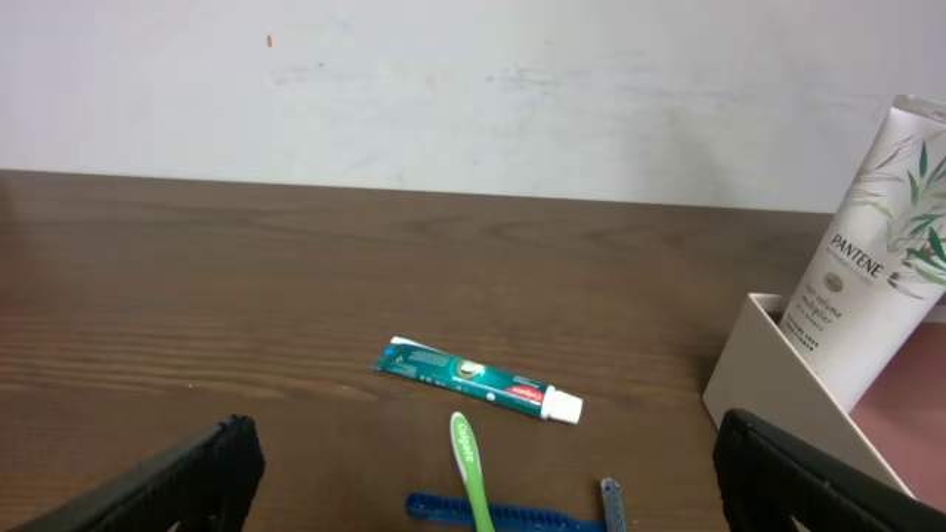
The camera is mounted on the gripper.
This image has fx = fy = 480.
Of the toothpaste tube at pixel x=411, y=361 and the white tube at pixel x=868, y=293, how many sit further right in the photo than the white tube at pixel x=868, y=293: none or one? None.
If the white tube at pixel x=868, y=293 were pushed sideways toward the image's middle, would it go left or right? Left.
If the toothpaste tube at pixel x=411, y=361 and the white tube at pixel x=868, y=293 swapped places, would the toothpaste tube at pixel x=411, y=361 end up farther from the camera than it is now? No.
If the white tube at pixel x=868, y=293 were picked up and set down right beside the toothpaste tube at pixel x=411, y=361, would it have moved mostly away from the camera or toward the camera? Away from the camera.
